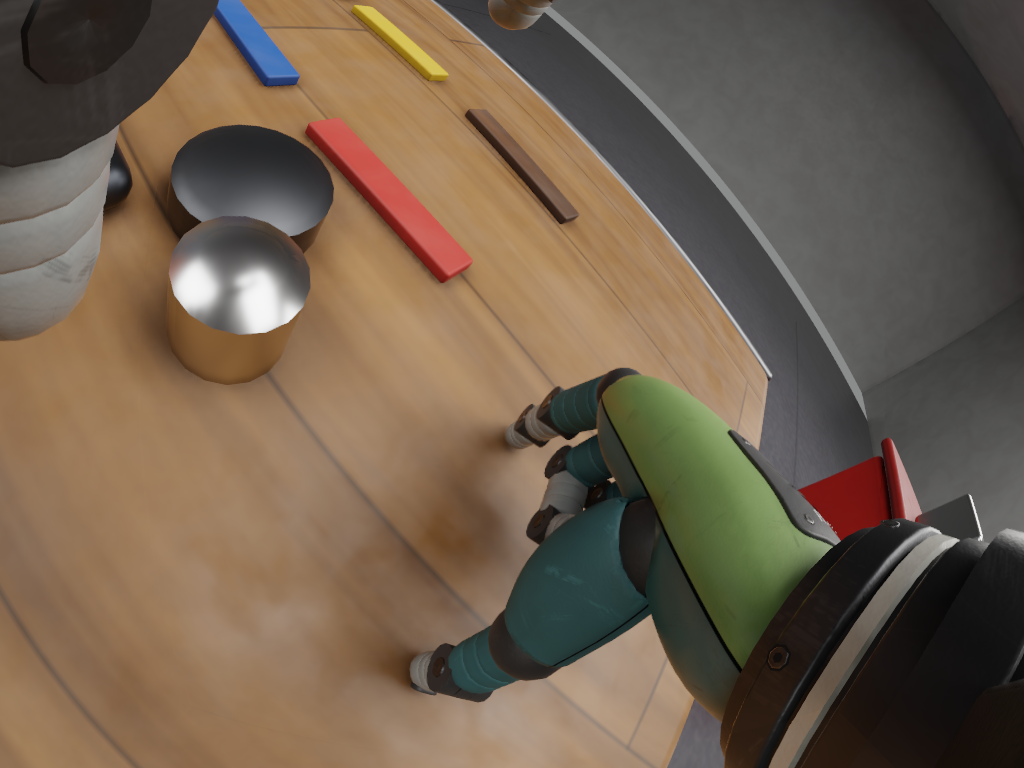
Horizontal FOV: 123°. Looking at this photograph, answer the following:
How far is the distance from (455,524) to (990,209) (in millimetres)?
8123

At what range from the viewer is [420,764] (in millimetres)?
131

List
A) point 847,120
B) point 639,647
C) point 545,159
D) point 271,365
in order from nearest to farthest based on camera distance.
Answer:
point 271,365 < point 639,647 < point 545,159 < point 847,120

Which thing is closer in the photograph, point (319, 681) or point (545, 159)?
point (319, 681)

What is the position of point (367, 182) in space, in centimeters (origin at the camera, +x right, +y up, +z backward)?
(-7.9, 11.1, -23.7)

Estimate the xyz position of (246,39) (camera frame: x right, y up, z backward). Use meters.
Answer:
(-0.182, 0.236, -0.230)

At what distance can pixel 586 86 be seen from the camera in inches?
157.97

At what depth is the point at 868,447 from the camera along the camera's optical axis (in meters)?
4.96

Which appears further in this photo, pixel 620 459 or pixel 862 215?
pixel 862 215

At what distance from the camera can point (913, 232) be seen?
4823 mm

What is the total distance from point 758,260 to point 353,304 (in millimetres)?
5660

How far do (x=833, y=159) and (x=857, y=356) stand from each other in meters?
3.05

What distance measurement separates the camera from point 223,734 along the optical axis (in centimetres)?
10.0

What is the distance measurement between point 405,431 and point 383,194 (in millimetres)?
134

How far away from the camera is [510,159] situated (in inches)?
14.01

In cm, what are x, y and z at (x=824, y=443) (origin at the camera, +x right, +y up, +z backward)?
(271.0, -51.6, -349.4)

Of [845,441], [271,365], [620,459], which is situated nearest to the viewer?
[620,459]

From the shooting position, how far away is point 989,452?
10.786 feet

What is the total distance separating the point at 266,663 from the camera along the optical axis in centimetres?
12.1

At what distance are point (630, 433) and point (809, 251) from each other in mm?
7472

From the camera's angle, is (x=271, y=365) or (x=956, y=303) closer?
(x=271, y=365)

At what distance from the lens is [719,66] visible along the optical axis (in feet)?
17.18

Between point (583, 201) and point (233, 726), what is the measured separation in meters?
0.44
